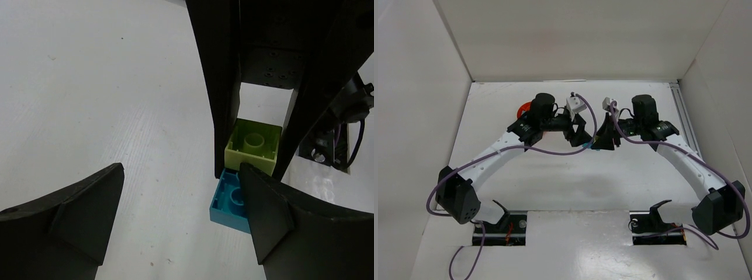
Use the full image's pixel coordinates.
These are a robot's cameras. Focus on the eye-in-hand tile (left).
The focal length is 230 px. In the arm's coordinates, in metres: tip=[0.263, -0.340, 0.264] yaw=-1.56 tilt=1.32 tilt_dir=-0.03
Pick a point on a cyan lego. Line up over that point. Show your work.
Cyan lego: pixel (230, 201)
Going straight down, the gripper lands at: (164, 216)
Offset right in the picture ≈ 0.033 m
Offset up in the picture ≈ -0.020 m, ignoring height (the point only appears above the landing spot because of the viewpoint)
Picture right, in the arm's axes = (cos(yaw), sin(yaw)) = (cos(-1.56), sin(-1.56)) = (0.011, -1.000)
Picture up, in the arm's axes = (-sin(yaw), cos(yaw)) = (1.000, 0.011)
Move = offset right * picture right + offset up * picture up = 0.033 * (0.011, -1.000) + (-0.020) * (1.000, 0.011) = (-0.020, -0.033) m
Goal = tip + move = (0.263, -0.340) + (-0.020, -0.033) = (0.243, -0.373) m
Length of the move = sqrt((-0.020)^2 + (-0.033)^2) = 0.039 m
Lined up before the move (within 0.02 m)? 0.039 >= 0.02, so no
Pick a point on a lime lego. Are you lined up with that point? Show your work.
Lime lego: pixel (253, 146)
Going straight down, the gripper lands at: (164, 216)
Offset right in the picture ≈ 0.046 m
Offset up in the picture ≈ 0.013 m
Picture right, in the arm's axes = (cos(yaw), sin(yaw)) = (cos(-1.56), sin(-1.56)) = (0.011, -1.000)
Picture up, in the arm's axes = (-sin(yaw), cos(yaw)) = (1.000, 0.011)
Move = offset right * picture right + offset up * picture up = 0.046 * (0.011, -1.000) + 0.013 * (1.000, 0.011) = (0.014, -0.046) m
Goal = tip + move = (0.263, -0.340) + (0.014, -0.046) = (0.277, -0.386) m
Length of the move = sqrt(0.014^2 + (-0.046)^2) = 0.048 m
Lined up (within 0.02 m)? 0.048 >= 0.02, so no
